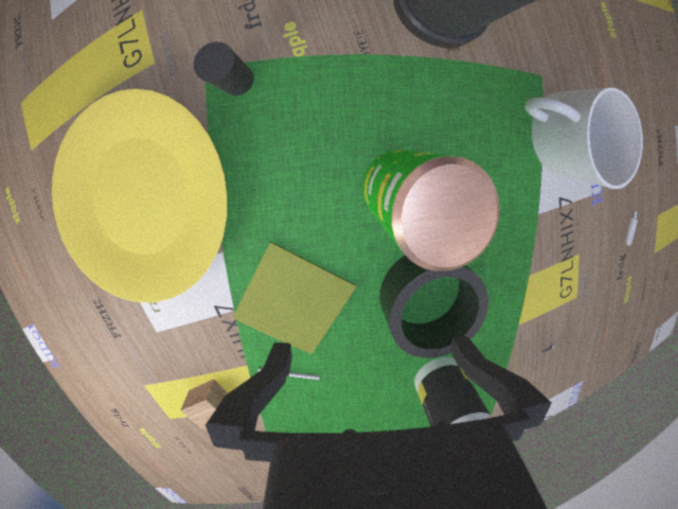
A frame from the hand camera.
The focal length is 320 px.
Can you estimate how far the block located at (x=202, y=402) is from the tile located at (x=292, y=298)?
roughly 16.1 centimeters

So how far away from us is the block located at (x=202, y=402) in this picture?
roughly 30.6 centimeters

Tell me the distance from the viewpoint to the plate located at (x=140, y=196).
roughly 25.9 centimeters

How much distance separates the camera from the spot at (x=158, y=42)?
roughly 21.5 centimeters

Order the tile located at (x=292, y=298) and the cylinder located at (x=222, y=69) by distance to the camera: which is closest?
the cylinder

